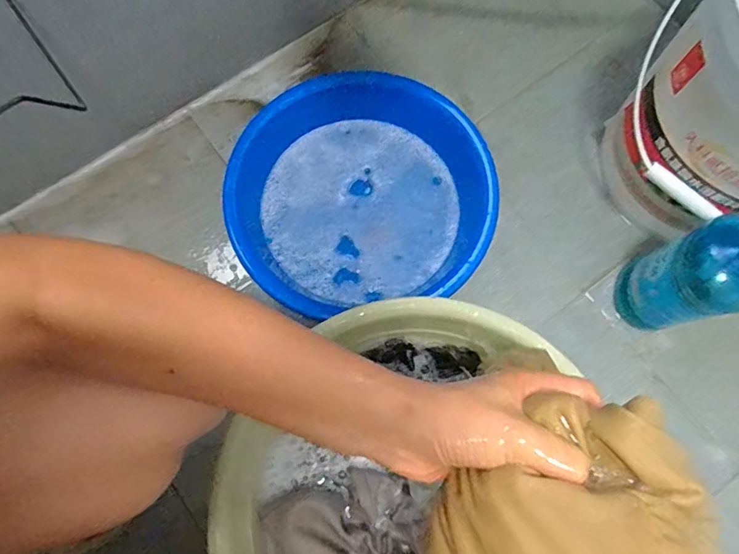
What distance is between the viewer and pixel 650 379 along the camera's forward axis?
0.638 meters

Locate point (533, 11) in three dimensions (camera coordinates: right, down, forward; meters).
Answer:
(0.259, -0.420, 0.764)

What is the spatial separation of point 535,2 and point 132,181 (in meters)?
0.678

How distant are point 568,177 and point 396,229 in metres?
0.274

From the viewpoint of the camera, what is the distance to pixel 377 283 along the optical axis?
648 mm

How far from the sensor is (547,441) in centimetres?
25.3

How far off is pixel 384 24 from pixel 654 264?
0.527 meters

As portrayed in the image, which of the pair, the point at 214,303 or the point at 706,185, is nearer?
the point at 214,303

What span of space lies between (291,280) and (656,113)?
0.487m

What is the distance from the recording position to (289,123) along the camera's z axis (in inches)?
26.15

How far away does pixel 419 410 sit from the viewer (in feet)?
0.841

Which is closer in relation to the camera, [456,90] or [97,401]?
[97,401]

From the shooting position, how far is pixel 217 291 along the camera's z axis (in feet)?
0.905

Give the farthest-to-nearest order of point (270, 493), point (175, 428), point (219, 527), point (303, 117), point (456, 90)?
1. point (456, 90)
2. point (303, 117)
3. point (270, 493)
4. point (219, 527)
5. point (175, 428)

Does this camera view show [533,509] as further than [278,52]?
No

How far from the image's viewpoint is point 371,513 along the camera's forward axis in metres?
0.529

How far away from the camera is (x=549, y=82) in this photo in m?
0.748

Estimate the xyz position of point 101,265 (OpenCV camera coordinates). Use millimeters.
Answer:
(-141, -6, 255)

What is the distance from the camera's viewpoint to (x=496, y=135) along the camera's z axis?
73.0 cm

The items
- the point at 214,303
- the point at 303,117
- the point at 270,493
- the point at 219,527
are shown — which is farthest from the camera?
the point at 303,117

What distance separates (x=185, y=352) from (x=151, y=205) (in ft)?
1.713

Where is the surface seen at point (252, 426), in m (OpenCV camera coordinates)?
(-0.114, 0.146, 0.473)

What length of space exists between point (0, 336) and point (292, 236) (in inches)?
17.86
